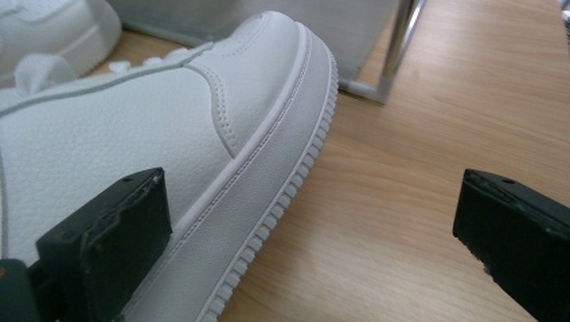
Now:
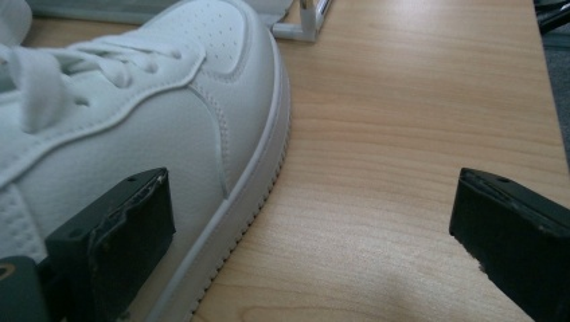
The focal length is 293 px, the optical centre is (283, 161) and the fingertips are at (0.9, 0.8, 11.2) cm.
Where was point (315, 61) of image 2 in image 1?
[385, 122]
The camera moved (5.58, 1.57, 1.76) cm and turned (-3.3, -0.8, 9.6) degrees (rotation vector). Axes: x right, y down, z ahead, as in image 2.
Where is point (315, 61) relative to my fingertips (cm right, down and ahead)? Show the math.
Match in image 1: (385, 122)
Lens distortion: small
Without the rotation = (385, 122) rotated by (3.3, 0.8, -9.6) degrees = (381, 87)
Disparity in x = 381 - 315 = 66 px
Pixels from centre = 381 - 283 = 98 px
Depth = (focal length * move right - pixels from centre * move ahead) / disparity = (293 * 5.58 - 98 * 1.76) / 66 = (1634.94 - 172.48) / 66 = 1462.46 / 66 = 22.2 cm
Right of the camera ~ 2.4 cm
Down from the camera ~ -7.7 cm
Offset = (right, down, depth) - fingertips = (2.4, -7.7, 22.2) - (0.9, 0.8, 11.2) = (1.5, -8.5, 11.0) cm
Between the fingers? no
